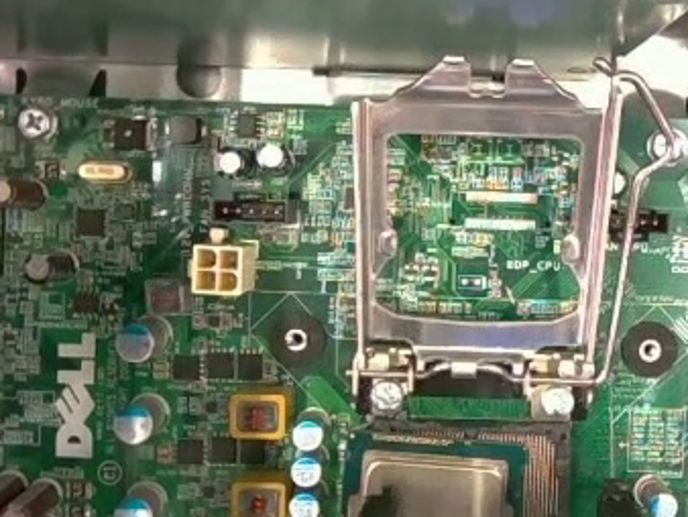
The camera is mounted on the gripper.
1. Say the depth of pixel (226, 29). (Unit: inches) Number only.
5.5
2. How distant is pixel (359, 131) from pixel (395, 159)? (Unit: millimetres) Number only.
28
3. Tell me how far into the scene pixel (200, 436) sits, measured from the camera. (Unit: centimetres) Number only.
18.1
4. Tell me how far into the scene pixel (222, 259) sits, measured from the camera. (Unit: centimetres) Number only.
16.6
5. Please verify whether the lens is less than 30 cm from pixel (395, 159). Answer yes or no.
yes
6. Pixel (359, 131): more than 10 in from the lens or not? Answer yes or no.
no
